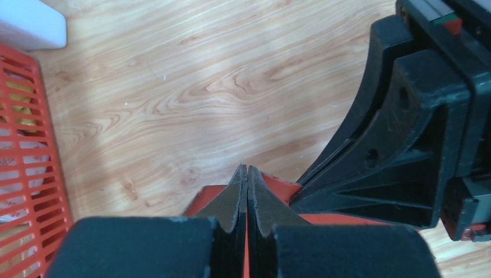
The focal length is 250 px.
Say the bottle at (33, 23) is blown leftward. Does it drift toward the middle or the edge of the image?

The edge

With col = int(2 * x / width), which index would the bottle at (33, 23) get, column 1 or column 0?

Column 0

